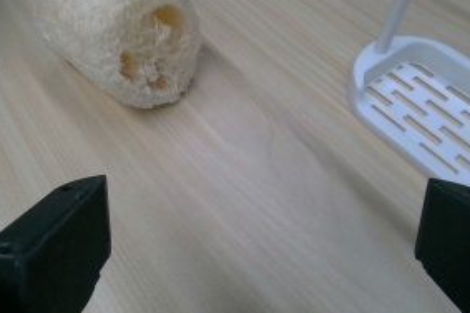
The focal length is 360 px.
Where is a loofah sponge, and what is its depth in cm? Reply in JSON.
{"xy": [117, 19], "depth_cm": 15.4}
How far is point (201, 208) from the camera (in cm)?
16.8
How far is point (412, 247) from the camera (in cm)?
15.5
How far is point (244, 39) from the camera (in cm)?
23.0
